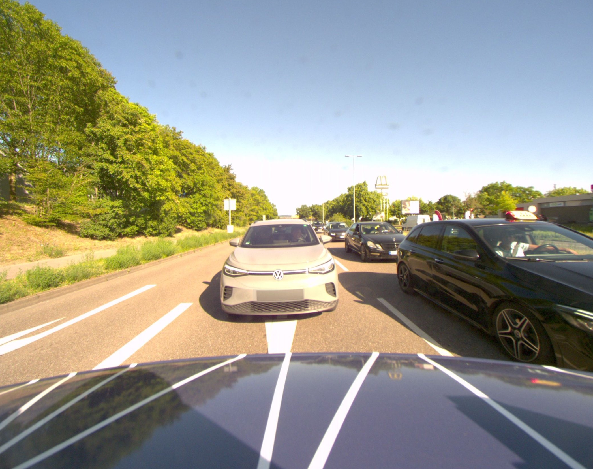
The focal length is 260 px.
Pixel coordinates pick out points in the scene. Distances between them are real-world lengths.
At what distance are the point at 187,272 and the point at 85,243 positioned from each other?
838 cm

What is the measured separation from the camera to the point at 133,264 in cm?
897

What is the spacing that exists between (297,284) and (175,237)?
21.2 metres

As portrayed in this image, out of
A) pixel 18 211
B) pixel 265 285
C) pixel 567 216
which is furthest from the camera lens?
pixel 567 216

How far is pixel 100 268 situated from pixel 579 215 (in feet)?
184

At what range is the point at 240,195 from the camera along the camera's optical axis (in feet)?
144

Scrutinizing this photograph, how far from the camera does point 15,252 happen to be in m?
9.85

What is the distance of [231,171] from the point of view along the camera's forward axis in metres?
45.9

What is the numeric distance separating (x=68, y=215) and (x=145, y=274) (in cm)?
829

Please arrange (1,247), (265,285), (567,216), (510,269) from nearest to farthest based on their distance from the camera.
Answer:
(265,285) < (510,269) < (1,247) < (567,216)

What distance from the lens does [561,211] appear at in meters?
40.9

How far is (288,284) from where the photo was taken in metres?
3.65

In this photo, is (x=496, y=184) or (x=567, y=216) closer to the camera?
(x=567, y=216)

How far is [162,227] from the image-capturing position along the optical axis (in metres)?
19.5

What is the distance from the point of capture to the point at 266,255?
4.58m

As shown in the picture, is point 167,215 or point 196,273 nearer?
point 196,273

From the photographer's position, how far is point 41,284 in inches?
221

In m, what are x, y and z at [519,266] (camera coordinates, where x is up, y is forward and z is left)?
(-0.49, 4.18, -3.48)

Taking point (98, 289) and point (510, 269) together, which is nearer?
point (510, 269)

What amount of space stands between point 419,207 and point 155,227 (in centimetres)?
6358

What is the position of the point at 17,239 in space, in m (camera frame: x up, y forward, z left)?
(-0.21, 10.78, 12.12)

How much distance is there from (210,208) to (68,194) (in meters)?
15.2

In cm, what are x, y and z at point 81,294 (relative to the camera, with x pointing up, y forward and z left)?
(-154, 656, 559)
